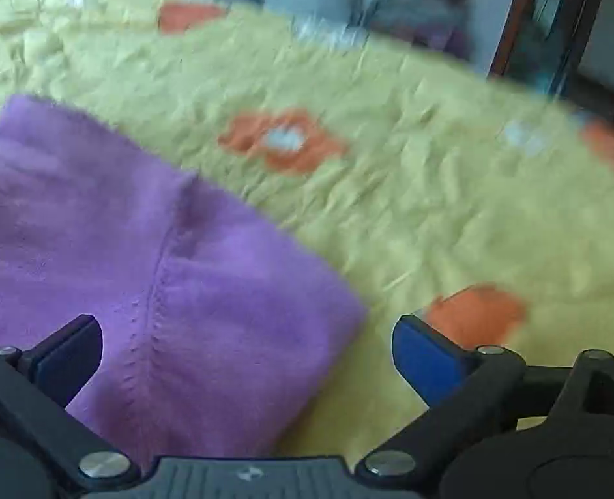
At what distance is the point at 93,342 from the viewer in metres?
0.12

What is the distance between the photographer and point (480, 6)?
197.8 cm

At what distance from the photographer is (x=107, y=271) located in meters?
0.20

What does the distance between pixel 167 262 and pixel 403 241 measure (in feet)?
0.47

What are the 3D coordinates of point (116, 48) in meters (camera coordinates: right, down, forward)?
(-0.193, -0.205, 0.442)

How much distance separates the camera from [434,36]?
182.9 centimetres

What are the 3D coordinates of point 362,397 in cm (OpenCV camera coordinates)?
(2.4, 6.3, 20.1)

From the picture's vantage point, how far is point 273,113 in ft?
1.27

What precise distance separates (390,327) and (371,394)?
1.62 inches

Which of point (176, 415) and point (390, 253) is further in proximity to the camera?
point (390, 253)

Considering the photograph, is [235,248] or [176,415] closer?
[176,415]

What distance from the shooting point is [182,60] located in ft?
1.46

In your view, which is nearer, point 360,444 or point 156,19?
point 360,444

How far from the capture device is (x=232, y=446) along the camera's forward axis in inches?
6.18

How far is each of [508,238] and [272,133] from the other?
189mm

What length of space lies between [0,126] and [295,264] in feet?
0.67

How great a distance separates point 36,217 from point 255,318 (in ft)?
0.37

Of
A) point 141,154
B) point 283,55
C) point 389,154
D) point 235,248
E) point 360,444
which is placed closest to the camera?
point 360,444

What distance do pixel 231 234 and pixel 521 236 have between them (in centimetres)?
20.3

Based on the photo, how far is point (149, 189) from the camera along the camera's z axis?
242mm

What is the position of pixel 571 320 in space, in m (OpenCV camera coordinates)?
(0.158, 0.045, 0.257)

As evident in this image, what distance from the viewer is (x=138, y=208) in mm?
231

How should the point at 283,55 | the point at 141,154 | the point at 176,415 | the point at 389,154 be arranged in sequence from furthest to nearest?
1. the point at 283,55
2. the point at 389,154
3. the point at 141,154
4. the point at 176,415
